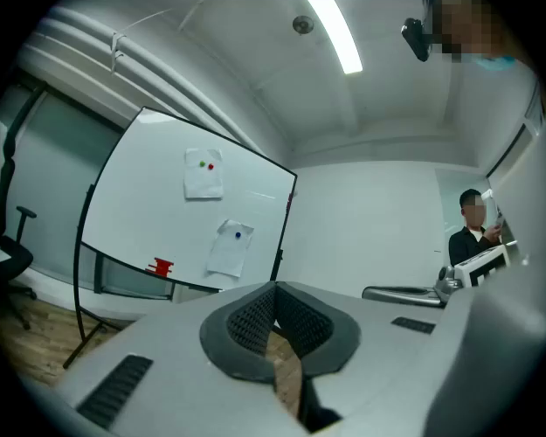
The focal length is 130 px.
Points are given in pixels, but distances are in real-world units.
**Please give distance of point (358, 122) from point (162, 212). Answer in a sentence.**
Taking depth into account, point (358, 122) and point (162, 212) are 279.1 cm apart.

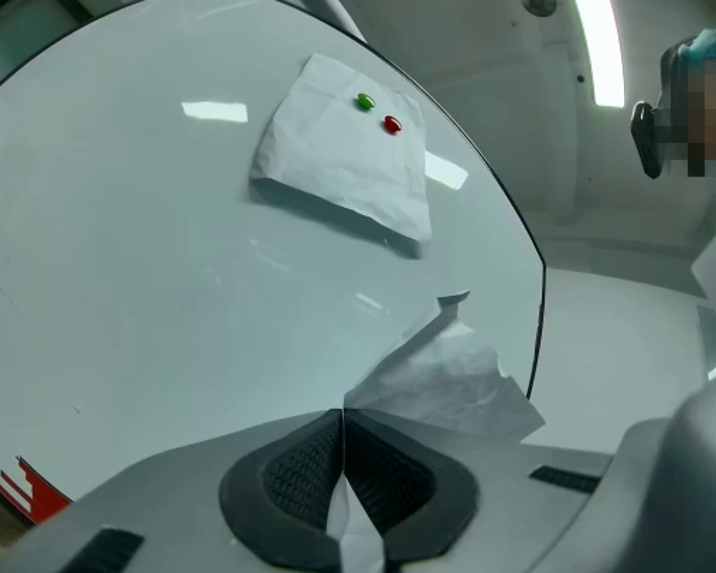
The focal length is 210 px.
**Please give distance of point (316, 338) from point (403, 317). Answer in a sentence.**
Taking depth into account, point (316, 338) and point (403, 317) are 9.9 cm apart.

